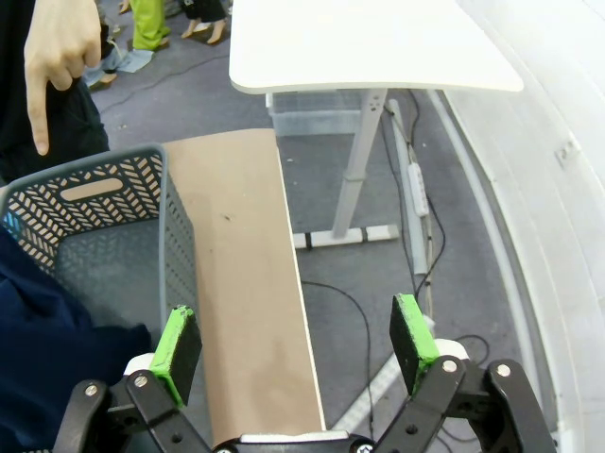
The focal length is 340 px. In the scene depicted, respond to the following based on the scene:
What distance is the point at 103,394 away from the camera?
0.275 ft

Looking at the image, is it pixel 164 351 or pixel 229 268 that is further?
pixel 229 268

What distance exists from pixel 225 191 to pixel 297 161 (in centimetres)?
93.6

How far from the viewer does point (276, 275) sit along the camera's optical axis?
0.403 metres

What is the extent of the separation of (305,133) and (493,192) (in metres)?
0.819

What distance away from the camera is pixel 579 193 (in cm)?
78.6

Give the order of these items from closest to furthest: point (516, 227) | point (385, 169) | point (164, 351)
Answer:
point (164, 351) → point (516, 227) → point (385, 169)

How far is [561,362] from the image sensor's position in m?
0.873

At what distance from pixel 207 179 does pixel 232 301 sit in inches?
7.06

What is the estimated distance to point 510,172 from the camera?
3.571 feet

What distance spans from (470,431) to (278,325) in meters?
0.944

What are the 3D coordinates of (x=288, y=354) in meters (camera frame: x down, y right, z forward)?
(0.134, -0.019, 0.361)

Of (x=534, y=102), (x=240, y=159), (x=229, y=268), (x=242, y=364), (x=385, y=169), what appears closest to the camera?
(x=242, y=364)

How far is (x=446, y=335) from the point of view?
1039 mm

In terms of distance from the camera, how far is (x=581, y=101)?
712 mm

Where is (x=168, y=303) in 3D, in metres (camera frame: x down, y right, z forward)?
(0.057, -0.110, 0.256)

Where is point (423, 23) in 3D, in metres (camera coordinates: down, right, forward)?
(-0.483, 0.269, 0.659)

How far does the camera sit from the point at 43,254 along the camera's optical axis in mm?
358

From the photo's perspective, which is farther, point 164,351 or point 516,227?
point 516,227

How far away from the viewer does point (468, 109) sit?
50.07 inches

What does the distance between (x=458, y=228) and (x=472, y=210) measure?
120mm

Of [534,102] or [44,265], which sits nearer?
[44,265]

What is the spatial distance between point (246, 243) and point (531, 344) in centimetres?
112.8
